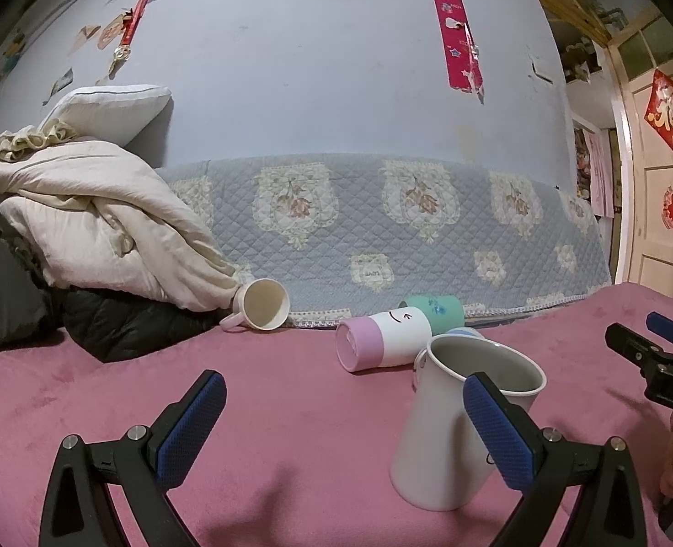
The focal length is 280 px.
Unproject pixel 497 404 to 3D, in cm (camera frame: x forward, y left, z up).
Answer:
(7.7, -5.5, -4.4)

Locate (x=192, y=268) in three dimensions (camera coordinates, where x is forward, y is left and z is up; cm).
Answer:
(39.7, 22.3, 1.0)

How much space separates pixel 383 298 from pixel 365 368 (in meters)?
0.26

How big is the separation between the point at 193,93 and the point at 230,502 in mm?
922

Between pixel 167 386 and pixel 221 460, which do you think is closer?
pixel 221 460

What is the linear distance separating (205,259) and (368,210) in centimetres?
35.7

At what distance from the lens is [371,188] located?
0.61 metres

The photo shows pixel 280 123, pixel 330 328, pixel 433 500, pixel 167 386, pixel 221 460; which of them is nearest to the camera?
pixel 433 500

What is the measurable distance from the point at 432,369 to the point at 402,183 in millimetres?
557

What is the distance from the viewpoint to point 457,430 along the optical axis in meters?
0.12

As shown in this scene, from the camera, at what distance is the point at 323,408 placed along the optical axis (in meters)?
0.25

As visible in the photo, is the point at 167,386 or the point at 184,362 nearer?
the point at 167,386

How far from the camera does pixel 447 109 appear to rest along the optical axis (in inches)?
26.50

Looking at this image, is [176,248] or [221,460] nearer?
[221,460]

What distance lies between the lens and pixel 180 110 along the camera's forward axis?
2.094 ft

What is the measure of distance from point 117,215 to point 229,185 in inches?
12.46

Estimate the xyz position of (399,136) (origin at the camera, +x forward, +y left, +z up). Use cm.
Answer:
(68.6, -16.7, 37.3)

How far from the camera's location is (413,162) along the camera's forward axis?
62.6 centimetres

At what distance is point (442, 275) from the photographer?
588 millimetres

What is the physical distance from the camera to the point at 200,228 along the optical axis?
1.426 feet

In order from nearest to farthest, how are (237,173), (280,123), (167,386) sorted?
(167,386) → (237,173) → (280,123)

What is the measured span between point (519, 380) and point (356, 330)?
7.83 inches

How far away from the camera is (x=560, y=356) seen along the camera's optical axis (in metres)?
0.31
